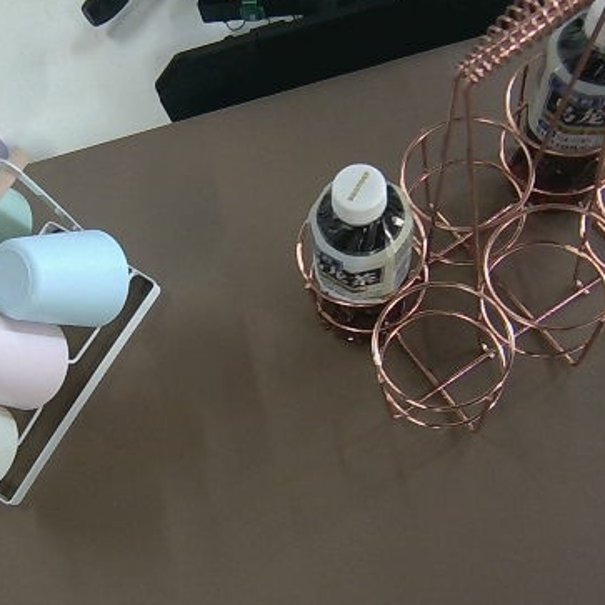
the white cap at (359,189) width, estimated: 3.2 cm
